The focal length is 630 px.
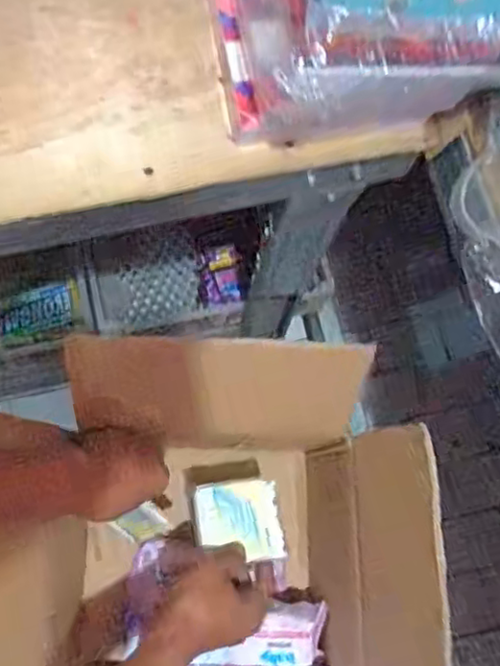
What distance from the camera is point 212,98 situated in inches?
21.08

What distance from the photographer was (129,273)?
1.183m

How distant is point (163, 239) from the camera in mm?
1148

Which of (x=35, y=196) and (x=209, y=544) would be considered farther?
(x=209, y=544)

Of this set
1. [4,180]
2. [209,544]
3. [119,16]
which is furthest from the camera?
[209,544]

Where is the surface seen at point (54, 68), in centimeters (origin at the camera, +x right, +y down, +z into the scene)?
(-16.8, -22.7, 51.9)

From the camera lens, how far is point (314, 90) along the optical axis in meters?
0.439

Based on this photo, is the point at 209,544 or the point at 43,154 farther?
the point at 209,544

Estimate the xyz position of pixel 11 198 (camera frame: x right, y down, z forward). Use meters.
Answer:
(-0.192, -0.109, 0.489)

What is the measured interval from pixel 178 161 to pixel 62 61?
0.136 m

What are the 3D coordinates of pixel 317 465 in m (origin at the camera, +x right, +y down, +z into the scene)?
(0.078, 0.158, 0.783)

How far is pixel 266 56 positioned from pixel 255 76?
0.017m

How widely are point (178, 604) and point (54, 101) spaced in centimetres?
42.6

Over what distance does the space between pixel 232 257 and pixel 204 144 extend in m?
0.636

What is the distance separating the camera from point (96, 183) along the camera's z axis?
0.503 m

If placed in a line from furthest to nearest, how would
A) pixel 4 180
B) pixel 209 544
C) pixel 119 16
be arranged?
1. pixel 209 544
2. pixel 119 16
3. pixel 4 180

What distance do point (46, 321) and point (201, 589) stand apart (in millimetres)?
683

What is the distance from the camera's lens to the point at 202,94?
1.757ft

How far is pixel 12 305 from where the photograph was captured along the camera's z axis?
109.6cm

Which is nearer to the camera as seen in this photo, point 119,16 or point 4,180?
point 4,180

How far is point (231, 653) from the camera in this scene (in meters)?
0.658

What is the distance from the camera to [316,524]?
76.7 centimetres

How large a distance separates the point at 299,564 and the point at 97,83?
1.846 feet
